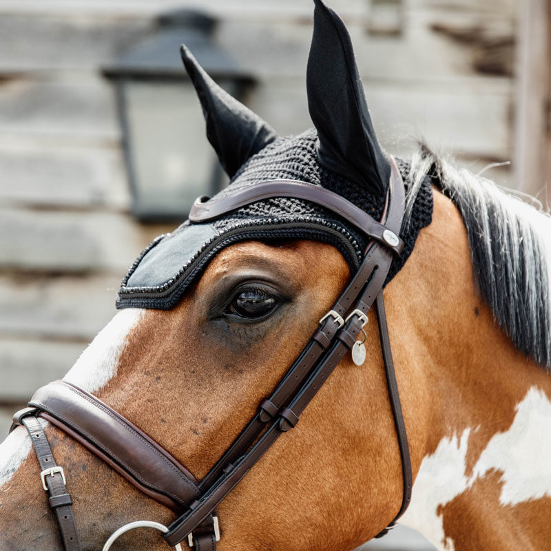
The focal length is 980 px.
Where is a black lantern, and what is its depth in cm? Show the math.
Pixel: (169, 116)
Endpoints: (161, 219), (180, 10)
Apparent size = sqrt((180 - 161)^2 + (219 - 10)^2) = 210 px
Actual size: about 43.6 cm
Depth = focal length * actual size / apparent size = 980 * 43.6 / 210 = 203.5 cm
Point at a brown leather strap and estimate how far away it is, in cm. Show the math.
Pixel: (396, 412)
Endpoints: (381, 293), (404, 512)
Apparent size = sqrt((404 - 381)^2 + (512 - 293)^2) = 220 px
Actual size: about 23.8 cm
Depth = focal length * actual size / apparent size = 980 * 23.8 / 220 = 106.0 cm
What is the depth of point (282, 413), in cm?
102.2
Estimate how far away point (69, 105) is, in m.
2.25
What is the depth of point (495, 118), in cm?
218.5
